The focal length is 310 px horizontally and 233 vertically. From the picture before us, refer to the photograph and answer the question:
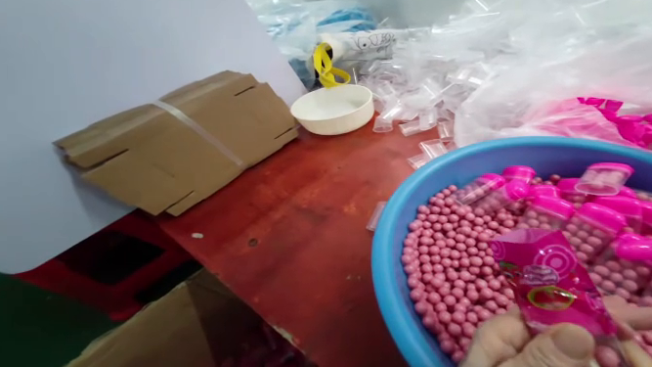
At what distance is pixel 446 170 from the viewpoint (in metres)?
0.32

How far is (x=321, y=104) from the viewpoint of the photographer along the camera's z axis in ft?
2.16

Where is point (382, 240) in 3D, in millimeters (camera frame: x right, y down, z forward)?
(54, 68, 289)

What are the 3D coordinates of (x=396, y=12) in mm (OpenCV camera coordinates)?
(201, -661, 795)

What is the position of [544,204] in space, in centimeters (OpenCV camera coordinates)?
(22.0, 3.1, 28.0)

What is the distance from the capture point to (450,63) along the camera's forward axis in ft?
1.69

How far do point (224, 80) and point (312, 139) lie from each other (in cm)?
20.9

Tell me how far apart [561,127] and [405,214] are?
0.24 meters

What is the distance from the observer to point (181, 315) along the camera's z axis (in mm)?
630

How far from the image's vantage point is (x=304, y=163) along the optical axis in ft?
1.91

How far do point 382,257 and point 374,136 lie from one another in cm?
36.2

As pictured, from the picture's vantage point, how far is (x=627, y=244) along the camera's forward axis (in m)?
0.22

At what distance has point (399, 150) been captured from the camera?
20.75 inches

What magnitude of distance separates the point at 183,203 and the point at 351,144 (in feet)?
0.98

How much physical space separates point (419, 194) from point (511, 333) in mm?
183

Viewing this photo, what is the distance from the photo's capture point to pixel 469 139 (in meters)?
0.41

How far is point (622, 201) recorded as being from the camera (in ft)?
0.78
